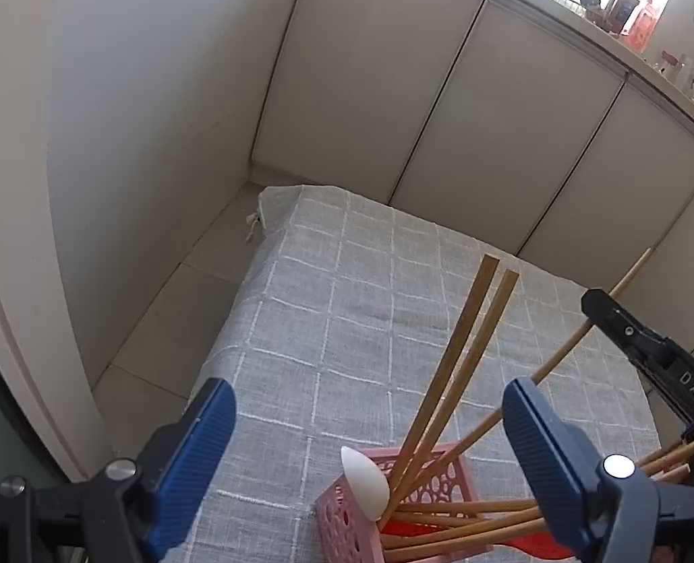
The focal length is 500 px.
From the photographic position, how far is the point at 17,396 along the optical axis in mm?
206

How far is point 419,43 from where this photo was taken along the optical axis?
0.81m

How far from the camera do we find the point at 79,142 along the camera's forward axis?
14.01 inches

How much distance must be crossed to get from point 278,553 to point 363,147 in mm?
912

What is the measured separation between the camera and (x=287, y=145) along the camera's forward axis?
101.6cm

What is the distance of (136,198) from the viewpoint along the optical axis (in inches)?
21.23

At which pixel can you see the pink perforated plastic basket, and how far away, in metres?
[367,533], 0.188 metres

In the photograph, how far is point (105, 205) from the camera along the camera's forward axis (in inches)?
18.20

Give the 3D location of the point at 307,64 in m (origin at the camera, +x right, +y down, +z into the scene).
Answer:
(-0.097, -0.503, 0.880)

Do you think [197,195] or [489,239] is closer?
[197,195]

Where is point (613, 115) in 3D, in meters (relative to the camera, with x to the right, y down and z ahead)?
(0.643, -0.405, 0.813)

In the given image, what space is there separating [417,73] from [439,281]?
56.5 cm

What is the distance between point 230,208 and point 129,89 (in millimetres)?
623

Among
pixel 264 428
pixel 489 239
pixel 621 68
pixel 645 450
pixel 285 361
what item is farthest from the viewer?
pixel 489 239

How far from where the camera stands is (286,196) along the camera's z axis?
2.015ft

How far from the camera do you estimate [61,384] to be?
0.26 metres

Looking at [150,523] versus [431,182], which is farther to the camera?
[431,182]

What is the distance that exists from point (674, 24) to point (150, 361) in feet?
6.30
